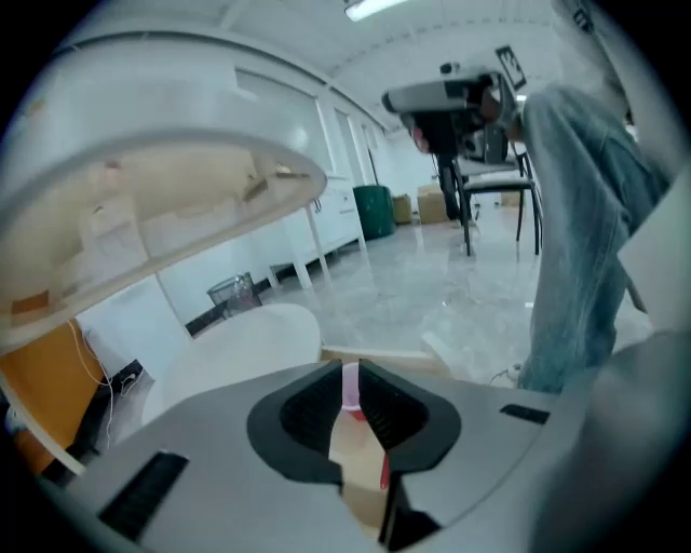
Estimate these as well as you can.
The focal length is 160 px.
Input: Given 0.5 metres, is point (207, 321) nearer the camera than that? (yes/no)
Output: no
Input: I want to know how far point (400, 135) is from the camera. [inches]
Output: 150.3 inches
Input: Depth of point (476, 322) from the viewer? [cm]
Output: 43.2 centimetres
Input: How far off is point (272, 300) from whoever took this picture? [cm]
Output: 106.5 centimetres
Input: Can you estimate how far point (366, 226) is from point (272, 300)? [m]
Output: 1.505 metres
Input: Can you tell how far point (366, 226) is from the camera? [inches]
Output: 81.0 inches
